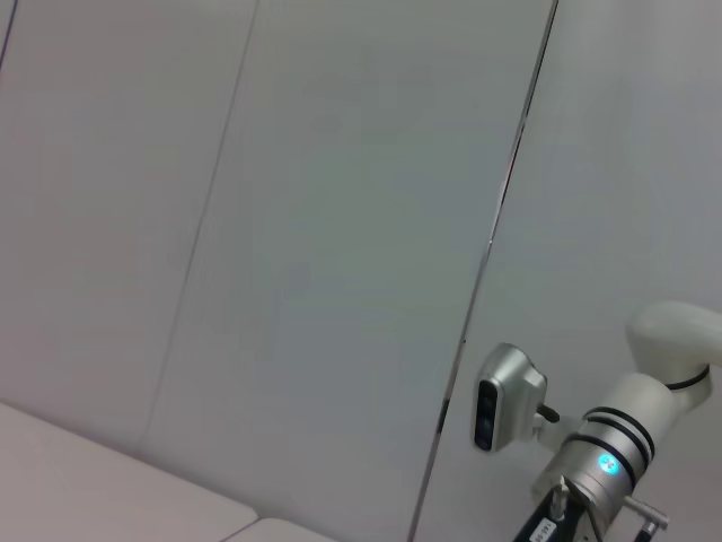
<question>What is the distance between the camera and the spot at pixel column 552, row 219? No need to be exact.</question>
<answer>77cm</answer>
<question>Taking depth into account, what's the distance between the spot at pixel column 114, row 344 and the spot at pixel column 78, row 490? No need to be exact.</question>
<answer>22cm</answer>
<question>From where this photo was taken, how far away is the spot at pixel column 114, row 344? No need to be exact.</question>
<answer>92cm</answer>
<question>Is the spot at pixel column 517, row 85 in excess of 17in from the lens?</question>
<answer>yes</answer>
